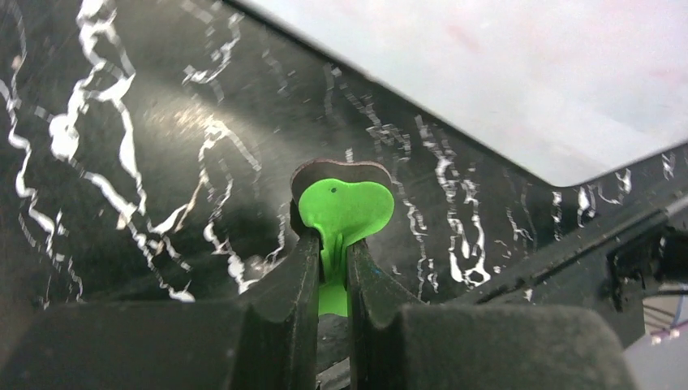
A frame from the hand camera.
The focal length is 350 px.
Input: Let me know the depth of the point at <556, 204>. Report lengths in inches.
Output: 13.3in
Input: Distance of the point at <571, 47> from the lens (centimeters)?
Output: 14.6cm
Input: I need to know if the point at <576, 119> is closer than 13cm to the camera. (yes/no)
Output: no
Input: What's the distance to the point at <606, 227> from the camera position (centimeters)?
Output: 37.7cm
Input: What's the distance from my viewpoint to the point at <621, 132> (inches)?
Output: 7.8in
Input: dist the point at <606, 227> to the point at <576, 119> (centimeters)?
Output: 26.2cm
